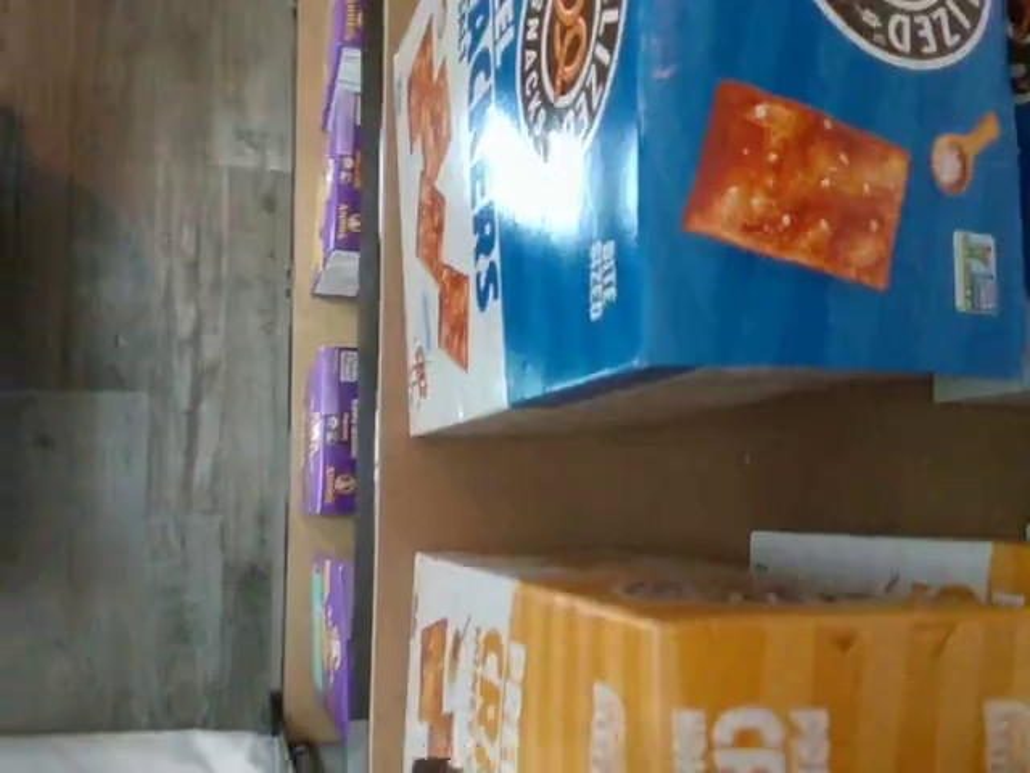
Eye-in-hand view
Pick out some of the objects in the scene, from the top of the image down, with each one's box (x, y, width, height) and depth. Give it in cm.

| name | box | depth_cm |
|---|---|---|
| blue cracker box | [393, 0, 631, 433] | 16.8 |
| purple box | [322, 0, 42, 130] | 82.9 |
| purple box | [312, 93, 50, 203] | 82.1 |
| purple box | [304, 346, 53, 169] | 78.2 |
| orange cracker box | [750, 531, 280, 75] | 25.4 |
| orange cracker box | [404, 556, 626, 217] | 17.5 |
| purple box | [312, 557, 40, 181] | 82.3 |

